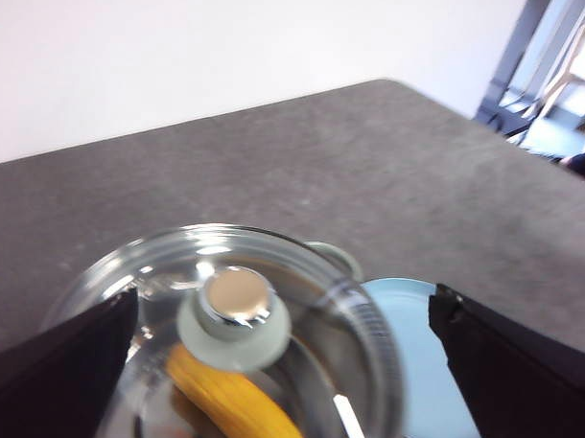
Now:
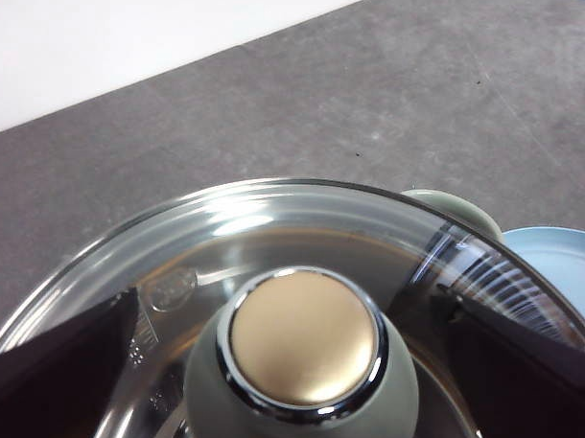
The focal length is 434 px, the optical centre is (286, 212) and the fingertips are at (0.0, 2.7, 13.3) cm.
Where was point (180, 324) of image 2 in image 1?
[159, 314]
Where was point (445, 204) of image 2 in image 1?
[330, 251]
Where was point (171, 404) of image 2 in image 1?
[156, 349]
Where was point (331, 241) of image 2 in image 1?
[265, 268]
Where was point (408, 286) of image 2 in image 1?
[311, 303]
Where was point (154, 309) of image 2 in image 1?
[146, 298]
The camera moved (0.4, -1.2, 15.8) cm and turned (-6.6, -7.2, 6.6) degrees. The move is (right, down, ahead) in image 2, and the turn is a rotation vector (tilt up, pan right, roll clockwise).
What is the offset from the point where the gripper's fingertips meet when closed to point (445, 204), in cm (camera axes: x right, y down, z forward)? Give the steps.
Match in image 1: (330, 251)
Lens distortion: small
Corrected for the turn = (330, 251) rotated by (6.6, 7.2, -6.6) degrees = (387, 193)
Parallax in x = 387 - 445 = -58 px
Pixels from centre = 387 - 286 = 101 px
Depth = (focal length × move right - pixels from centre × move ahead) / parallax = (434 × 0.4 - 101 × 15.8) / (-58) = (173.6 - 1595.8) / (-58) = -1422.2 / (-58) = 24.5 cm
Right of the camera = (x - centre x) × depth / focal length = (445 - 286) × 24.5 / 434 = 9.0 cm
Down from the camera = (y - centre y) × depth / focal length = (204 - 212) × 24.5 / 434 = -0.5 cm
Offset = (right, down, depth) - fingertips = (9.0, -0.5, 24.5) - (0.0, 2.7, 13.3) = (9.0, -3.2, 11.2) cm
Between the fingers? no
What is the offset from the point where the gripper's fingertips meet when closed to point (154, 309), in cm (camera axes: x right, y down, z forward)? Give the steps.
Match in image 1: (146, 298)
Lens distortion: small
Corrected for the turn = (146, 298) rotated by (6.6, 7.2, -6.6) degrees = (213, 257)
Parallax in x = 213 - 154 = 59 px
Pixels from centre = 213 - 286 = -73 px
Depth = (focal length × move right - pixels from centre × move ahead) / parallax = (434 × 0.4 - (-73) × 15.8) / 59 = (173.6 - (-1153.4)) / 59 = 1327 / 59 = 22.5 cm
Right of the camera = (x - centre x) × depth / focal length = (154 - 286) × 22.5 / 434 = -6.8 cm
Down from the camera = (y - centre y) × depth / focal length = (309 - 212) × 22.5 / 434 = 5.0 cm
Offset = (right, down, depth) - fingertips = (-6.8, 5.0, 22.5) - (0.0, 2.7, 13.3) = (-6.8, 2.3, 9.2) cm
Between the fingers? no
